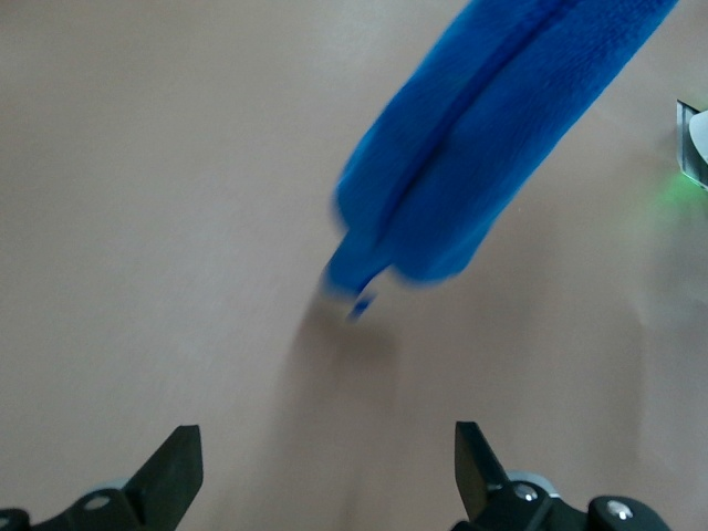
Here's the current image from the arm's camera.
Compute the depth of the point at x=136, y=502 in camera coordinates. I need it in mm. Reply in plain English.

About 112 millimeters.

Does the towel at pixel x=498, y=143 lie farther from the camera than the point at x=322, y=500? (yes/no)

No

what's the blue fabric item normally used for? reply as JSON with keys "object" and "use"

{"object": "blue towel", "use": "drying or wiping things"}

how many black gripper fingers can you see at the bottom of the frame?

Two fingers

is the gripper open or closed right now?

Open

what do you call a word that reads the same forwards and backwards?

It's called a palindrome.

